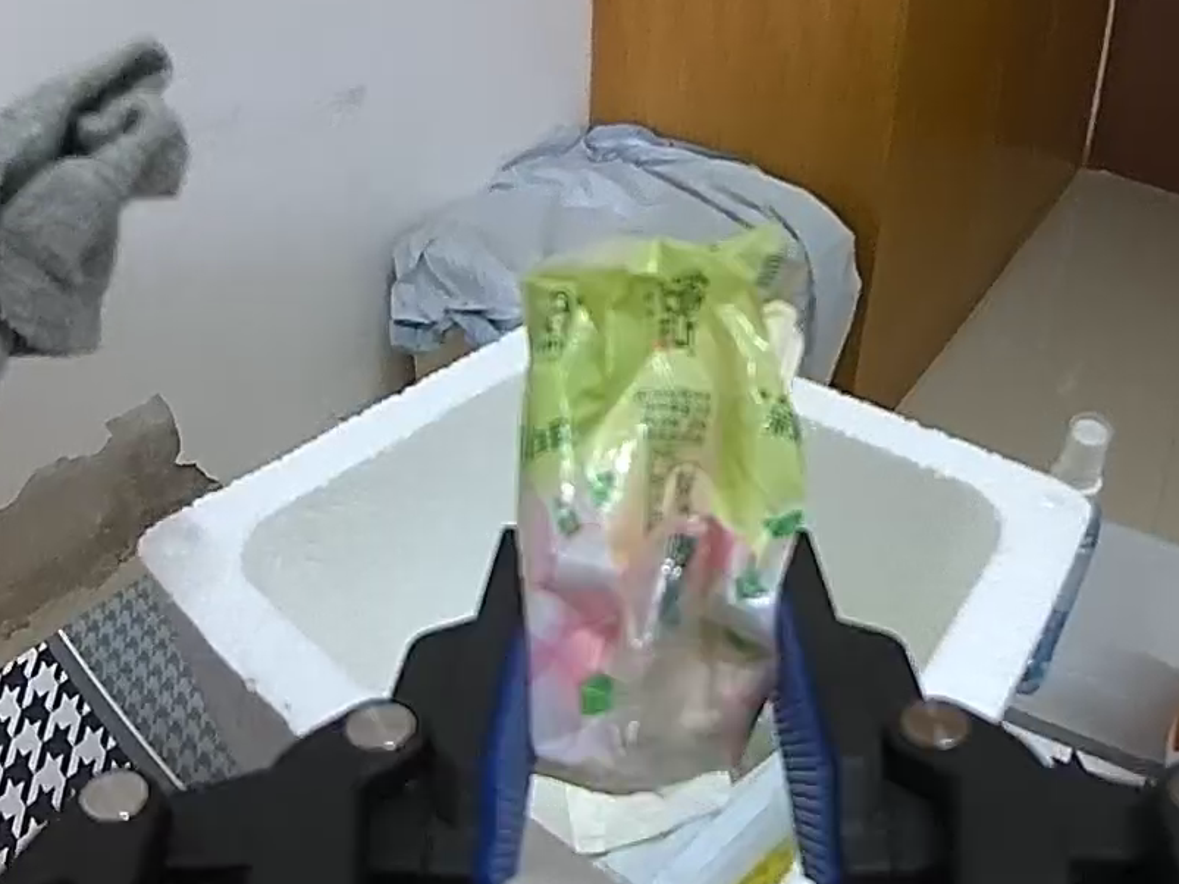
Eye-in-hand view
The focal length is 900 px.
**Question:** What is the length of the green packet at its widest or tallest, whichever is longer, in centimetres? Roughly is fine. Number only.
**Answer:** 7

